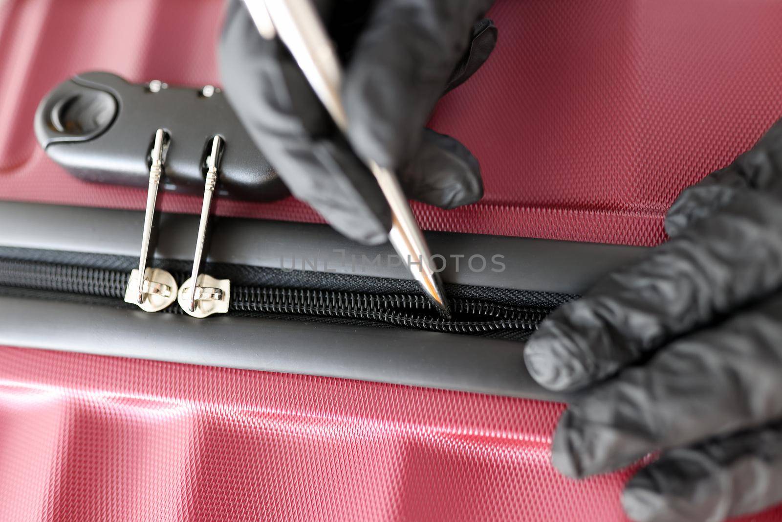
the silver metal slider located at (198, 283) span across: 1.0 centimetres
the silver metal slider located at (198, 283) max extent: 4.2 centimetres
